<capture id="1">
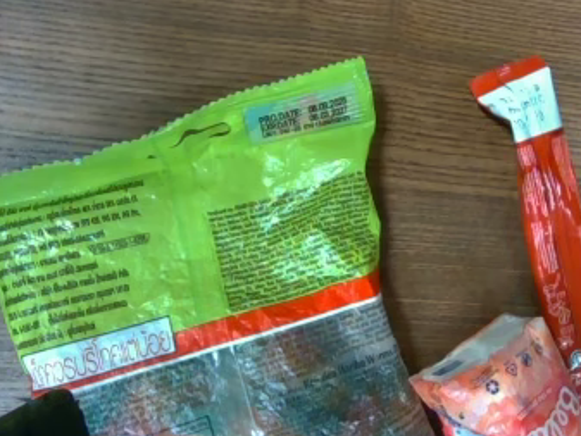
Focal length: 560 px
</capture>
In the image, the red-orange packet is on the right.
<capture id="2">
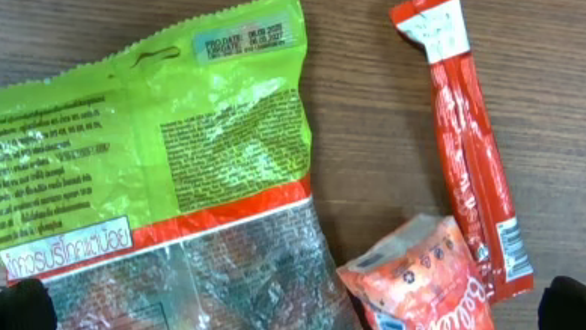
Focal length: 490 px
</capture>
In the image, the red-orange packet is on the right.
